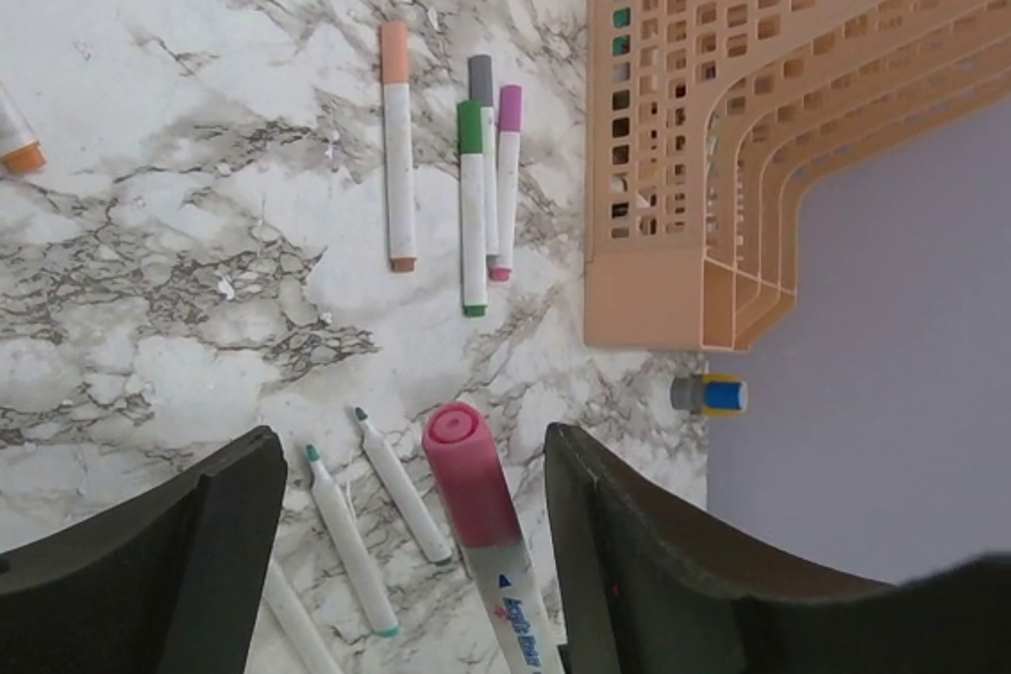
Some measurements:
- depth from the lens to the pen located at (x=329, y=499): 313 mm.
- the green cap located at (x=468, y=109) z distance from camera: 397 mm.
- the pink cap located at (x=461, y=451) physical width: 12 mm.
